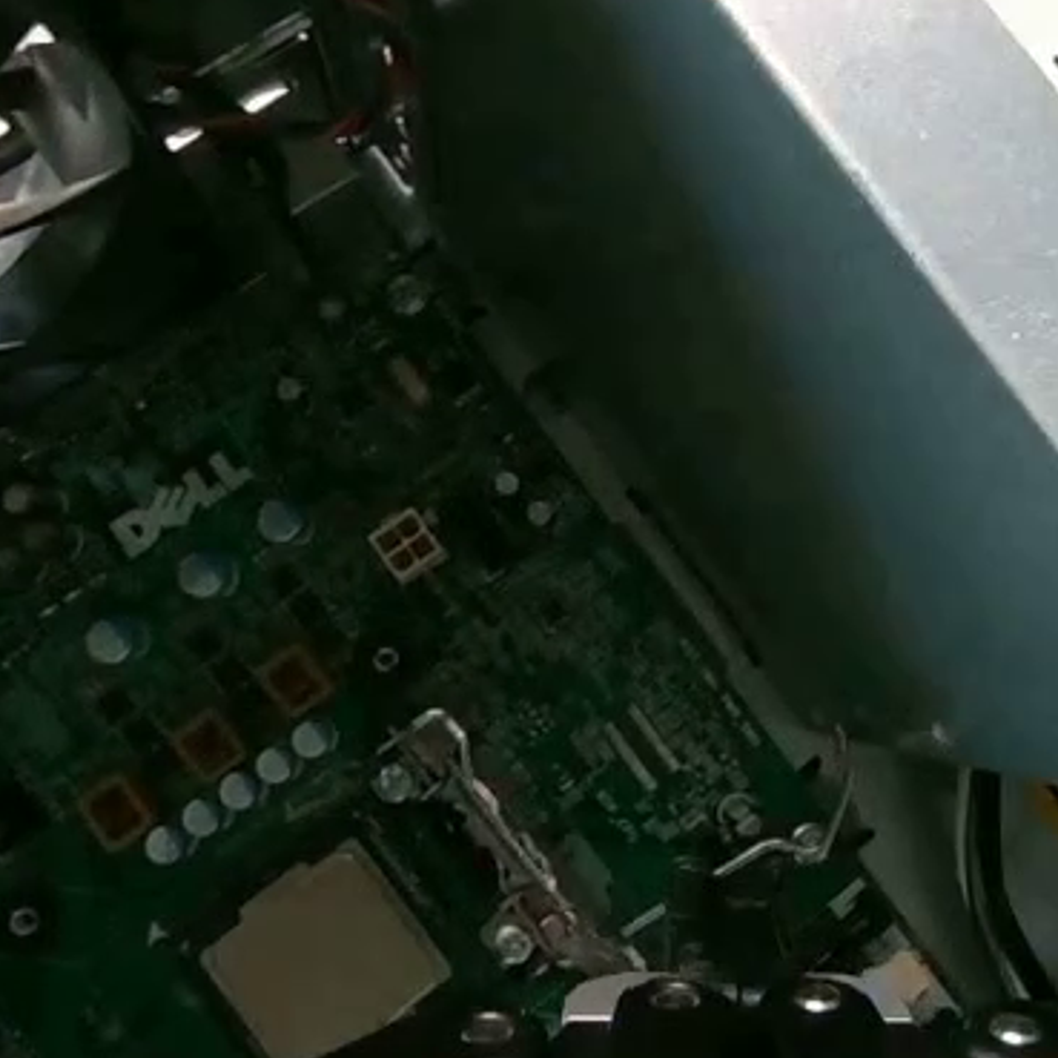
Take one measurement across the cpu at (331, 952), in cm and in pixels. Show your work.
Real span ≈ 3.3 cm
Edge pixels: (240, 1016), (402, 904)
Span in the image = √((402 − 240)² + (1016 − 904)²) = 197 px
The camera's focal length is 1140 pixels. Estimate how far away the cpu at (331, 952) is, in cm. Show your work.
Distance = focal length × real span ÷ span in the image = 1140 × 3.3 ÷ 197 = 19.1 cm
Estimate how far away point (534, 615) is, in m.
0.218
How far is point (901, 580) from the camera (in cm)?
13.2
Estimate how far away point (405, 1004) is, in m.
0.197
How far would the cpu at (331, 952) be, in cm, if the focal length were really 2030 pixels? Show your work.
Distance = focal length × real span ÷ span in the image = 2030 × 3.3 ÷ 197 = 34.0 cm
